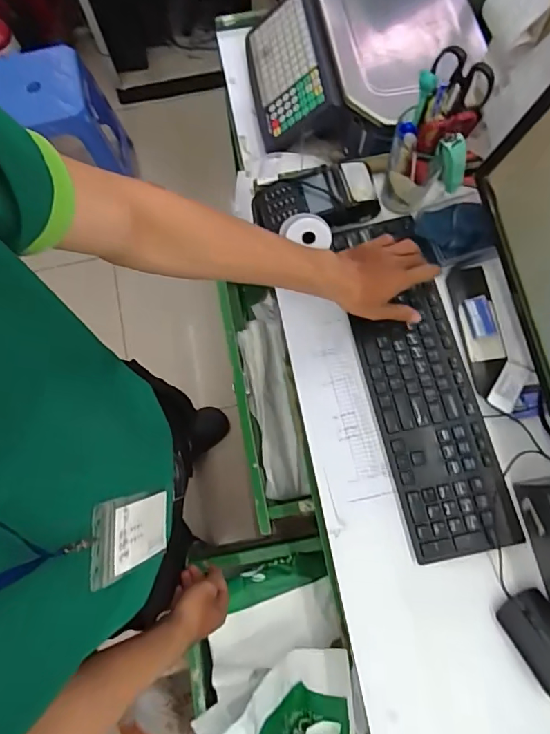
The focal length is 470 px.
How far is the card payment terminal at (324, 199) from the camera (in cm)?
66.3
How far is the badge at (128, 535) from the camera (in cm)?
41.7
